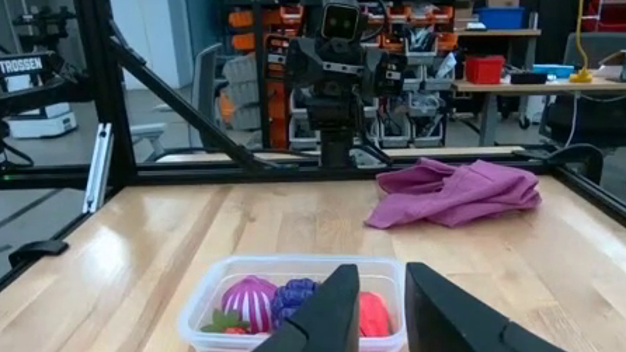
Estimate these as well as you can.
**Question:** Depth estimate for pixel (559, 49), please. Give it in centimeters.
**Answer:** The depth is 399 centimeters.

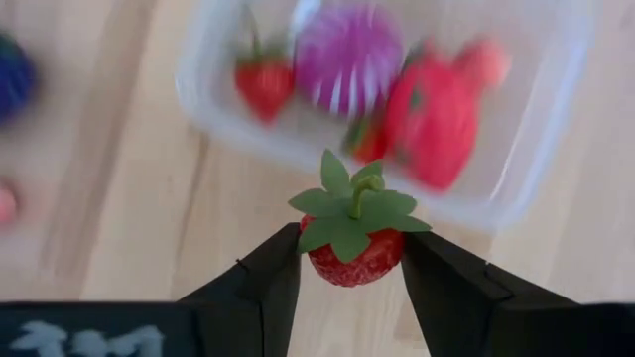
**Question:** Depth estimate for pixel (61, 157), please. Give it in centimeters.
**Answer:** The depth is 18 centimeters.

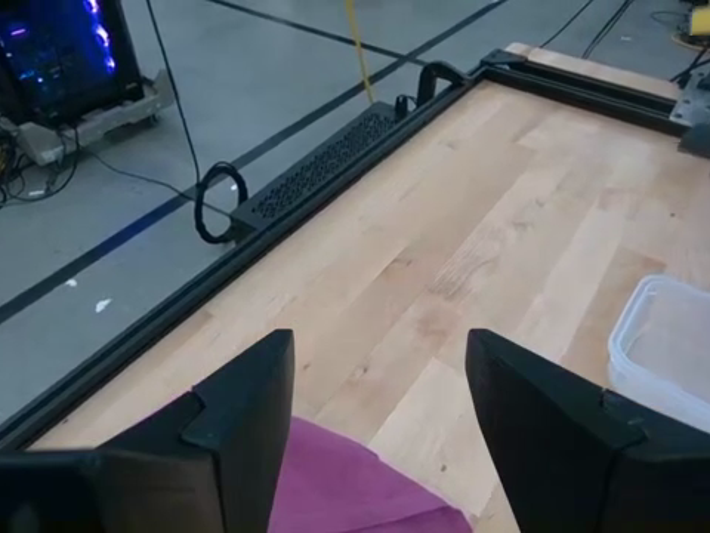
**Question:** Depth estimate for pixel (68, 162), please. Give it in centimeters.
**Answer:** The depth is 211 centimeters.

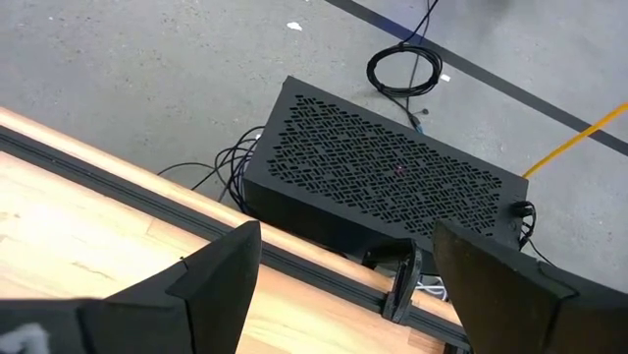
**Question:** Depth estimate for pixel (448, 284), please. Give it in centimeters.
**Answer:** The depth is 9 centimeters.

